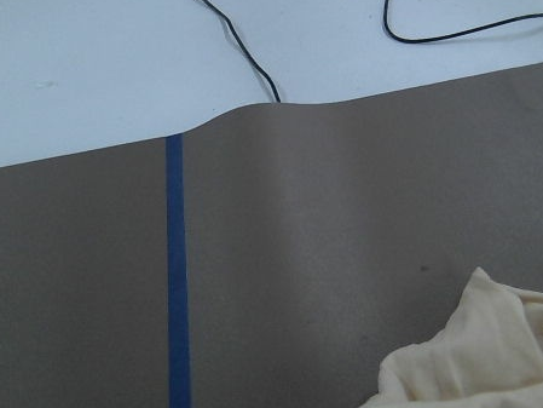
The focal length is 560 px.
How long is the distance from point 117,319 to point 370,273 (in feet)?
0.408

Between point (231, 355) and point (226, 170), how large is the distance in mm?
107

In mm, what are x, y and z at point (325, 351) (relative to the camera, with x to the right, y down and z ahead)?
(24, 66, 251)

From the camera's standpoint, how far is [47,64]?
1.857 feet

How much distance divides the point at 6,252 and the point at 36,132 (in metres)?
0.234

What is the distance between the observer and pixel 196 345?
0.261m

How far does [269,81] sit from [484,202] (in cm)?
26.9

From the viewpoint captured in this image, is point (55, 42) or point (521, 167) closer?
point (521, 167)

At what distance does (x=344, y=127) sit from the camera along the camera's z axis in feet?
1.057

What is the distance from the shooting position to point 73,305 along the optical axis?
0.929ft

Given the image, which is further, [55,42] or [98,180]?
[55,42]

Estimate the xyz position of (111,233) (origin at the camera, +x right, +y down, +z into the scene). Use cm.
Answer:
(-8.6, 1.6, 30.5)

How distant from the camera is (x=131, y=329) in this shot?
0.271m

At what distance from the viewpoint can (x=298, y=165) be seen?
31.1 centimetres

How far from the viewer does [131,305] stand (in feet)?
0.913

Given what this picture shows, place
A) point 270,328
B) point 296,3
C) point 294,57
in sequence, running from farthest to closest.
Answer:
point 296,3
point 294,57
point 270,328

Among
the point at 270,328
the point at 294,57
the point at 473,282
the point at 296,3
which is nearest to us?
the point at 473,282

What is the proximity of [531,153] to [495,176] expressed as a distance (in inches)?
0.98

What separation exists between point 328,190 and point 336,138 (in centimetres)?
3.6

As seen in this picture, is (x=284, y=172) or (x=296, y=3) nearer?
(x=284, y=172)

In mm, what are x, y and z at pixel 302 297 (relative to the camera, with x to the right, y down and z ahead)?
(15, 44, 267)

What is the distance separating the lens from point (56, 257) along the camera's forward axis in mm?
302

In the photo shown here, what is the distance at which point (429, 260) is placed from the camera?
268 mm
